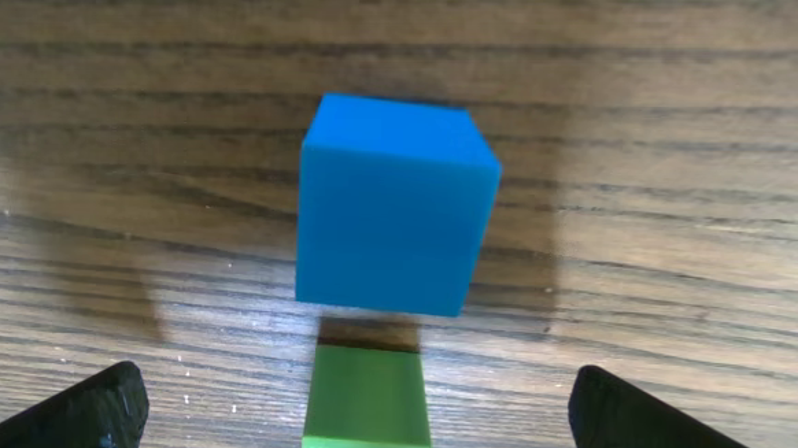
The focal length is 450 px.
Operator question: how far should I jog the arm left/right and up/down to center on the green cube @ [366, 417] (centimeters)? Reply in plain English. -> Before approaching the green cube @ [366, 417], the arm must first move 0.2 cm to the right and 0.2 cm down.
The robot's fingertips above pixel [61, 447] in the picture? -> Yes.
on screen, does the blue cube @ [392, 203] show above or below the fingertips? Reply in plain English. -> The blue cube @ [392, 203] appears above the fingertips in the 2D image.
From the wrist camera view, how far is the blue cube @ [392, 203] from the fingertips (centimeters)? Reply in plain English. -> Measured at the fingertips, my distance to the blue cube @ [392, 203] is 5.2 cm.
